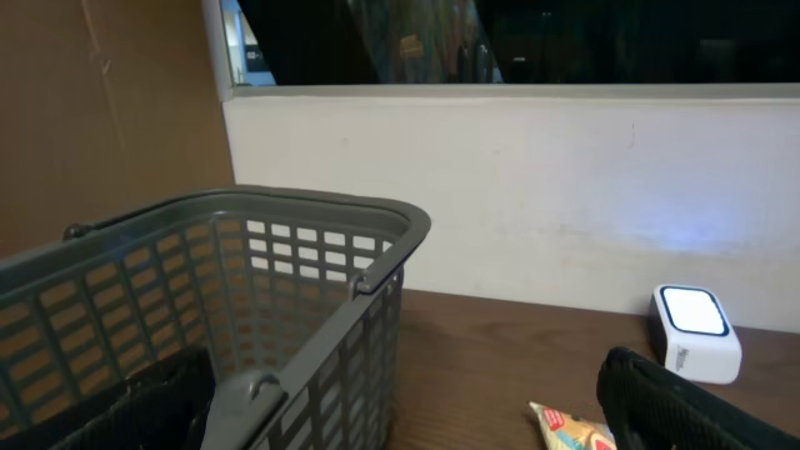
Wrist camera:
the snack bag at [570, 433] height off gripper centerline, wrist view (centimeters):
down by 28.9
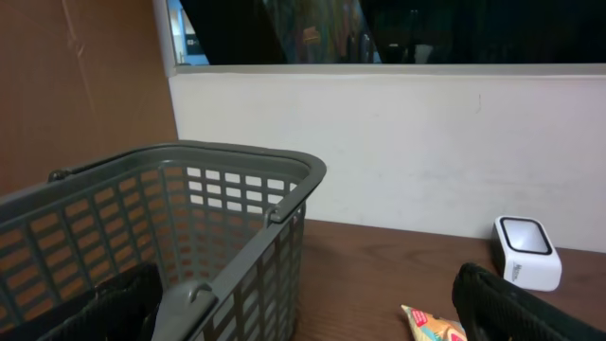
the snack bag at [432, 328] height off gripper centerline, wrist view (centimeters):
down by 28.9
